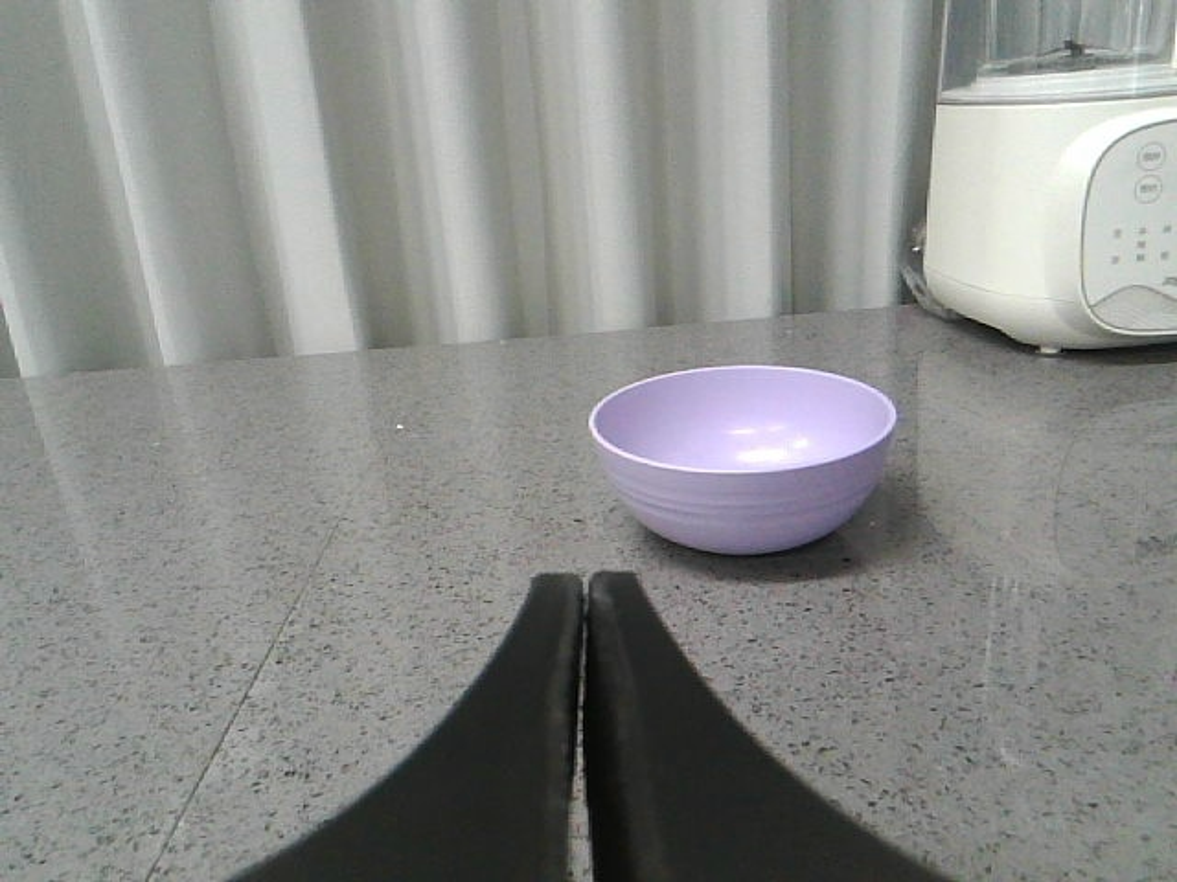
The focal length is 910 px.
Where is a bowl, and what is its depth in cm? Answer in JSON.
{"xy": [745, 454], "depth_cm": 46.5}
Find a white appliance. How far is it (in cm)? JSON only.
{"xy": [1054, 175], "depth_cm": 57.3}
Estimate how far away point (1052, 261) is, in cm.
58.8
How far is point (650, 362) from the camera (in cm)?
70.1
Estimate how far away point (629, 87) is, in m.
0.742
